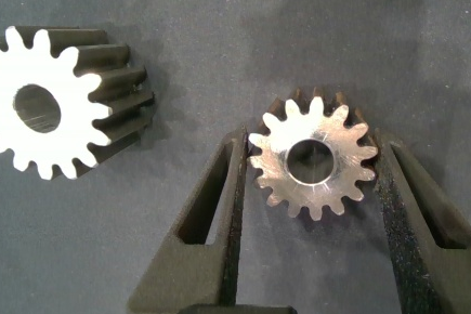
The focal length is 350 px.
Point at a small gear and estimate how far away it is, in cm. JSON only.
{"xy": [59, 95], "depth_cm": 11.1}
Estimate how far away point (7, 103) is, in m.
0.114
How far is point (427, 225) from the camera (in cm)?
8.3
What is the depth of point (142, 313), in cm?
6.4
